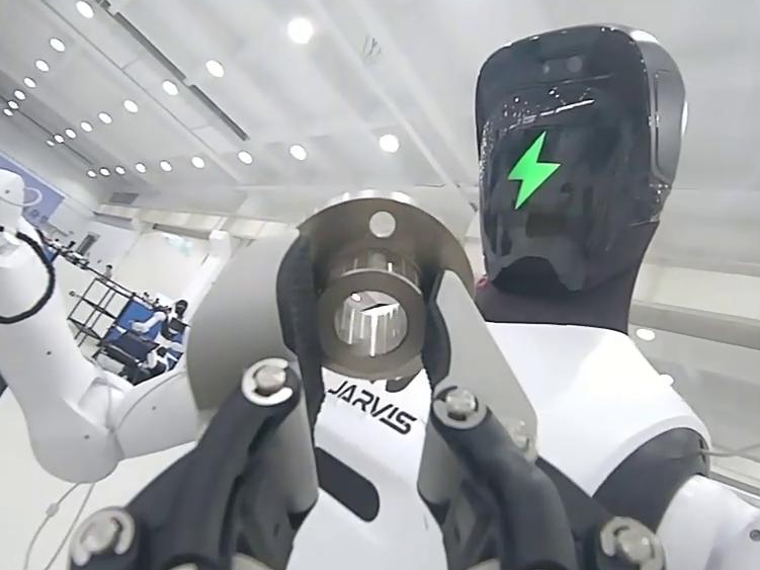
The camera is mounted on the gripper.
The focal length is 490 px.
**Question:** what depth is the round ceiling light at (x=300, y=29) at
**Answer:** 556.9cm

